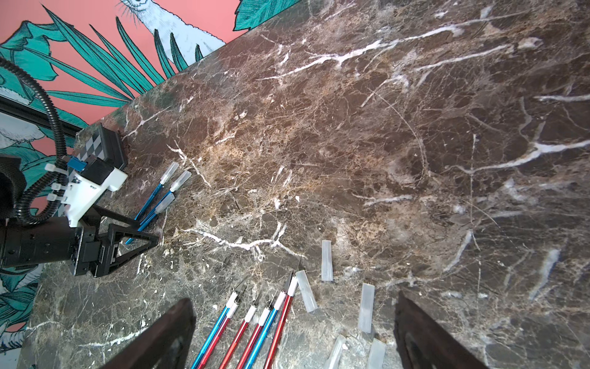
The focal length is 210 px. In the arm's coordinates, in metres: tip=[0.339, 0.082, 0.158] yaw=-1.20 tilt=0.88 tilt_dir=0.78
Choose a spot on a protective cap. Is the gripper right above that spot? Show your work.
Protective cap: pixel (185, 176)
Spot straight below the gripper: (352, 283)
Error right in the image ≈ -0.277 m
Error up in the image ≈ 0.154 m
Image right, in the arm's axes = (cos(yaw), sin(yaw)) = (cos(-1.20), sin(-1.20)) = (0.362, -0.932)
Image up, in the arm's axes = (-sin(yaw), cos(yaw)) = (0.932, 0.362)
Move = error right × image right + error up × image up = -0.277 × (0.362, -0.932) + 0.154 × (0.932, 0.362) = (0.043, 0.314) m
Goal = tip + move = (0.339, 0.082) + (0.043, 0.314) = (0.382, 0.396) m
Length of the move = √(0.043² + 0.314²) = 0.317 m
Lined up (within 0.02 m)? 0.317 ≥ 0.02, so no
